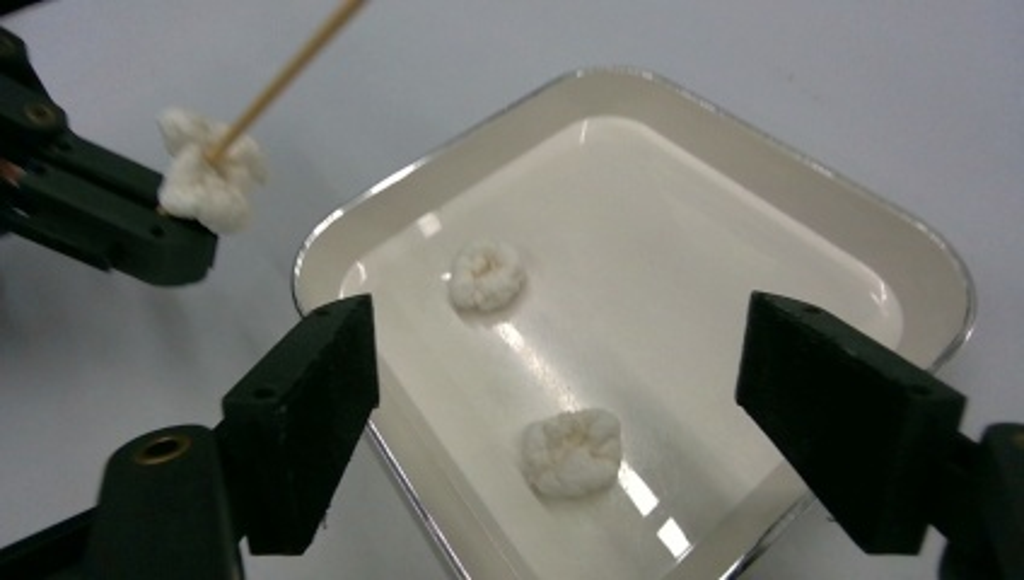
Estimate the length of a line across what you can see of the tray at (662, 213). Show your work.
True size ≈ 15.0 cm
Edge pixels: (396, 477), (863, 190)
Apparent size = sqrt((863 - 396)^2 + (477 - 190)^2) = 548 px
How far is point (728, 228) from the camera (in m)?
0.171
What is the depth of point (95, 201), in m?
0.123
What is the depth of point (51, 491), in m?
0.153
